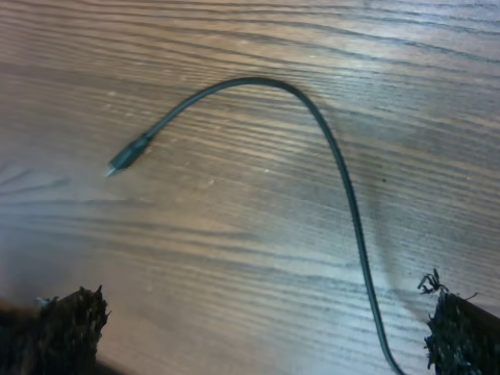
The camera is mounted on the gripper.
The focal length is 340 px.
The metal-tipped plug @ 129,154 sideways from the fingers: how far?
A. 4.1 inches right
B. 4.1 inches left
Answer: B.
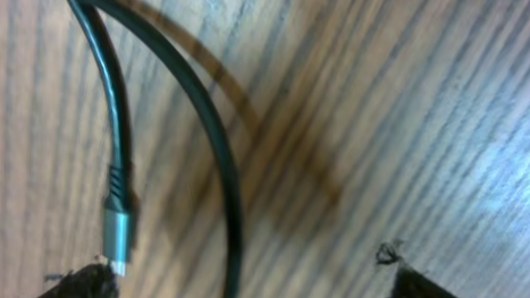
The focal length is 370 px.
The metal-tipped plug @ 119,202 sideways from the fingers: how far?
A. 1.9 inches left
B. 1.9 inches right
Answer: A.
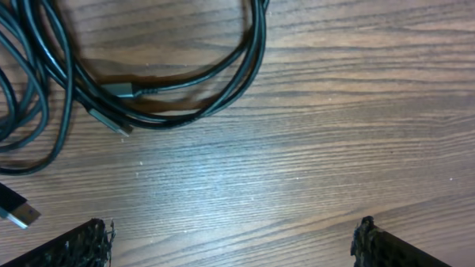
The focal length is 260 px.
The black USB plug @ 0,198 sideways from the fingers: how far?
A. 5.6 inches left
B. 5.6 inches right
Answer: A.
